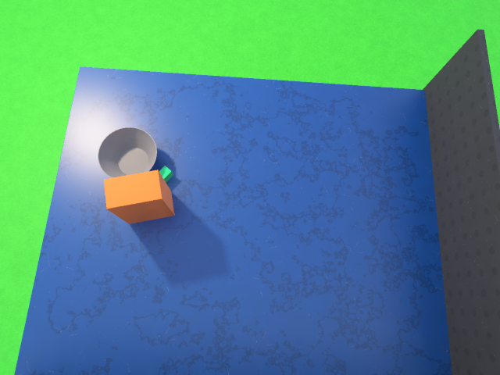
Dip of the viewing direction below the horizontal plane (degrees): 73 deg
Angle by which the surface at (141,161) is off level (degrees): 0 deg
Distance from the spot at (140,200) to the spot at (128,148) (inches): 13.3in
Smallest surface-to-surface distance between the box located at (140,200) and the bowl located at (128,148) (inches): 1.3in
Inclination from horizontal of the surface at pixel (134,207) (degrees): 89 deg
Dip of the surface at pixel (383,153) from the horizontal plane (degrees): 0 deg
